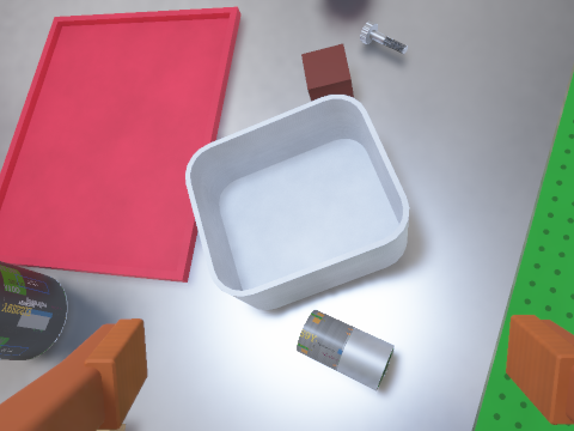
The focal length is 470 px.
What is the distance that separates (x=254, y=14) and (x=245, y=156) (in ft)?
0.58

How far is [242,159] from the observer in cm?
38.5

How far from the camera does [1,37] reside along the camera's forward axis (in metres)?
0.54

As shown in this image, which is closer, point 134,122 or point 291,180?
point 291,180

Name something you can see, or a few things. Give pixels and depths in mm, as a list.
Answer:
- battery (344,348): 317 mm
- tray (113,144): 454 mm
- block (327,72): 388 mm
- bin (298,204): 391 mm
- bolt (379,37): 415 mm

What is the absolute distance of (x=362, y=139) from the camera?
1.250 ft

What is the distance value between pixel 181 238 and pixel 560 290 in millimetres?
1029

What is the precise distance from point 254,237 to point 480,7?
0.936ft

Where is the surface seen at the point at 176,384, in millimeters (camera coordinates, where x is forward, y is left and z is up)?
(367, 86, -132)

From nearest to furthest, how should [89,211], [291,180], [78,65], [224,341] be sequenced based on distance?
[224,341] → [291,180] → [89,211] → [78,65]

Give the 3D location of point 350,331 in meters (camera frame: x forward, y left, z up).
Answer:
(0.325, -0.044, -0.080)

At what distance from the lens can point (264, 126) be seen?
0.35 m

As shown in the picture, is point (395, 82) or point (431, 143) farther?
point (395, 82)

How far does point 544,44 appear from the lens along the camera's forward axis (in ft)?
1.29

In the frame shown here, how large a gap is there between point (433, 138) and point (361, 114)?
0.08 metres

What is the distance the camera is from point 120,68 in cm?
48.3

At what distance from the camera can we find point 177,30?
0.48 meters

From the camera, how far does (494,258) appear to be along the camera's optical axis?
1.136ft
